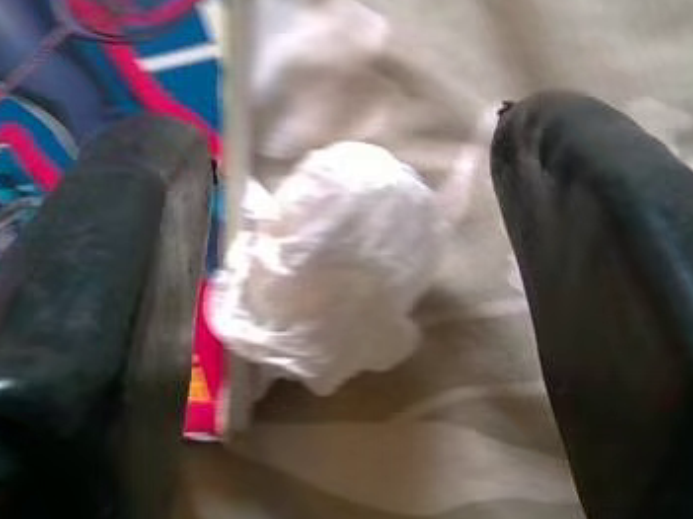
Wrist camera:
### Depth to the point located at (324, 255), please.
approx. 4.7 inches

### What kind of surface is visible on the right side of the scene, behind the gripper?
Wrinkled beige fabric.

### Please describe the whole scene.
Two dark gripper fingers extend into view on either side of a crumpled white item, which rests on wrinkled beige fabric. To the left is a colorful printed item in blue, pink and white, with a pale edge running alongside the white item. The image is somewhat blurred.

### Depth to pixel (650, 14), please.
approx. 5.4 inches

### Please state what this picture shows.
The picture shows a crumpled white item, resembling a wad of tissue or thin plastic, lying between two dark gripper fingers.

